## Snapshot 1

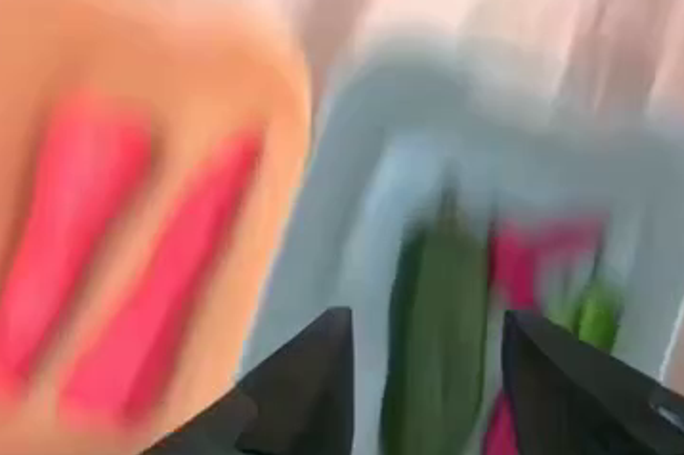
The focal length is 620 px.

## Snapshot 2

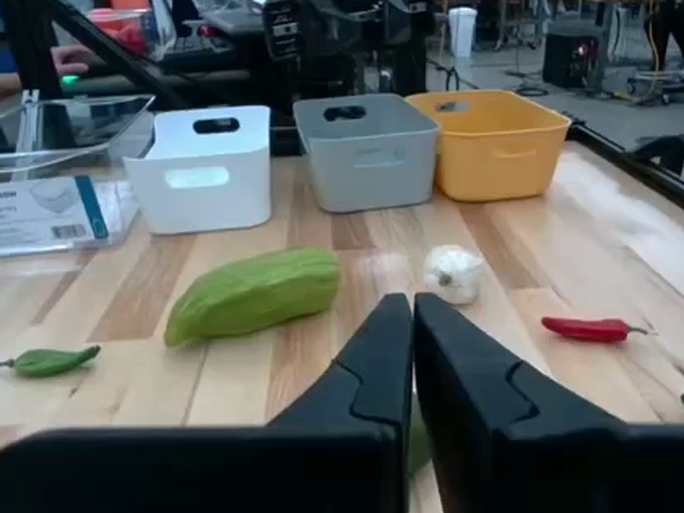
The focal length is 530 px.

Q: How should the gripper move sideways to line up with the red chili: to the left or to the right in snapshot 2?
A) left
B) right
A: B)
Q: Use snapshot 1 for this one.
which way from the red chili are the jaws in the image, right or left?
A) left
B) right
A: B)
